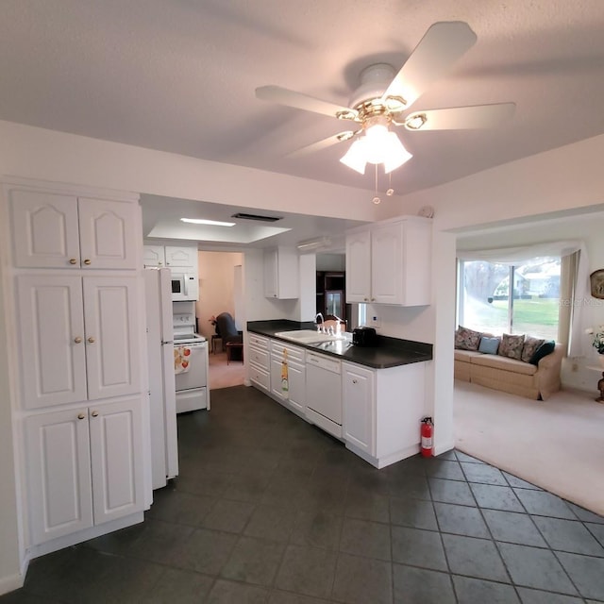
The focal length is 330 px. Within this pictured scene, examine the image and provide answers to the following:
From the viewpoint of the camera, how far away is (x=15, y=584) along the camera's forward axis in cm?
173

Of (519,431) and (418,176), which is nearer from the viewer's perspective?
(418,176)

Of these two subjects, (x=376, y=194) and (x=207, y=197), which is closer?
(x=207, y=197)

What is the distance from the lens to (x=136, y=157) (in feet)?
7.00

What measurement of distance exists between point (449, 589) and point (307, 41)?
2.60 meters

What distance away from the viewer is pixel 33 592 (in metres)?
1.70

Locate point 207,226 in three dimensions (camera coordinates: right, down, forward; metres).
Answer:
(-1.18, -0.93, 4.07)

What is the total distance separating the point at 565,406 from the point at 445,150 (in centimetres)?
382

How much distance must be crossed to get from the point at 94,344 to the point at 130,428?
0.60m

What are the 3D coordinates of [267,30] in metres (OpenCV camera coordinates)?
(-0.12, -0.96, 1.15)

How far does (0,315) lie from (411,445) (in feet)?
10.3

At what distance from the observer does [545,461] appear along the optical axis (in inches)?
113

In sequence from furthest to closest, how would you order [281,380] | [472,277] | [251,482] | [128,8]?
[472,277]
[281,380]
[251,482]
[128,8]

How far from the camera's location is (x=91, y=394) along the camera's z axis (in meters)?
2.00

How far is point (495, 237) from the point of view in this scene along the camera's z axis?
17.9 ft

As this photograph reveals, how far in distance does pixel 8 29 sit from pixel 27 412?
5.92 ft

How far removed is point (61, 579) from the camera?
1772mm

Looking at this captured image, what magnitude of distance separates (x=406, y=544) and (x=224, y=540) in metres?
1.12

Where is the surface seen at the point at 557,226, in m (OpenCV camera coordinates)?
(3.69, -1.10, 4.72)

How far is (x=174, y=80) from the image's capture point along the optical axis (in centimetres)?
144

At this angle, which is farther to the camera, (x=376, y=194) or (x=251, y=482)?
(x=376, y=194)

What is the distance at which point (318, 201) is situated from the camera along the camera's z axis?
286cm

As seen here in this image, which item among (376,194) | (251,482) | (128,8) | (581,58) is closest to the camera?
(128,8)
